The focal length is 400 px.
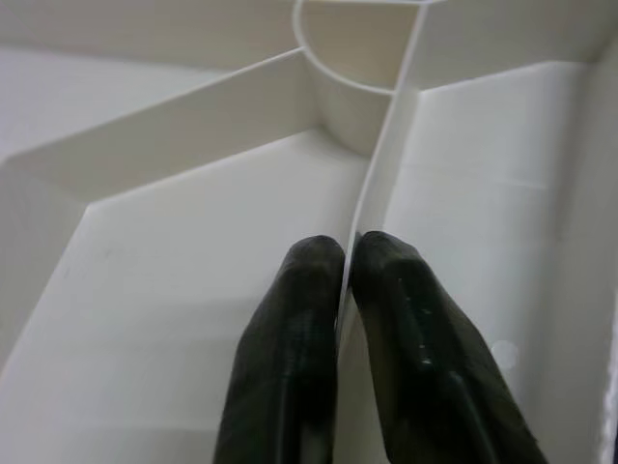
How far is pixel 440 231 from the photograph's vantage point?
0.118m

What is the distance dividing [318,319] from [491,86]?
11.6cm

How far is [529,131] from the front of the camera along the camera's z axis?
12.7cm

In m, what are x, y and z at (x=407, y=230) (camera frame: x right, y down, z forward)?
(0.029, 0.001, 0.120)

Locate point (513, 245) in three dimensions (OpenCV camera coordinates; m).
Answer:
(0.057, 0.005, 0.111)

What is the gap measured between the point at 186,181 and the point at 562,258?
0.151 m

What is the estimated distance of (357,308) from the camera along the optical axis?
0.091 m

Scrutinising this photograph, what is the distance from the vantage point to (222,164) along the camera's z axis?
171 mm

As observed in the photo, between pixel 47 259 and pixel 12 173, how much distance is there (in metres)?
0.039

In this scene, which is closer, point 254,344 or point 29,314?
point 254,344

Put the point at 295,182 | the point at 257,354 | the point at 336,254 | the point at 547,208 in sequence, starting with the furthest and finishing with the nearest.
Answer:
1. the point at 295,182
2. the point at 547,208
3. the point at 336,254
4. the point at 257,354

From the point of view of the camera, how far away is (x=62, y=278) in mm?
177

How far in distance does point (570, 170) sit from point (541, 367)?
0.199ft

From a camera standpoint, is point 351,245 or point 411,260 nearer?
point 411,260

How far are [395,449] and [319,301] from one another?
2.8 cm

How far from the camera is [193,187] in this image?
7.15 inches

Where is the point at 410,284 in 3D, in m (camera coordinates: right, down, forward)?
(0.017, 0.010, 0.069)

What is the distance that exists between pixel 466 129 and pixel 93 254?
166mm

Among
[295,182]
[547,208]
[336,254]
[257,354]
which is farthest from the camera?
[295,182]

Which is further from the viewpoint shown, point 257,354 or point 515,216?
point 515,216

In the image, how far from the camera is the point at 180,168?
181 millimetres

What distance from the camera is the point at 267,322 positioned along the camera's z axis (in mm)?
66

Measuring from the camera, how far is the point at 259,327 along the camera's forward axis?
0.067m
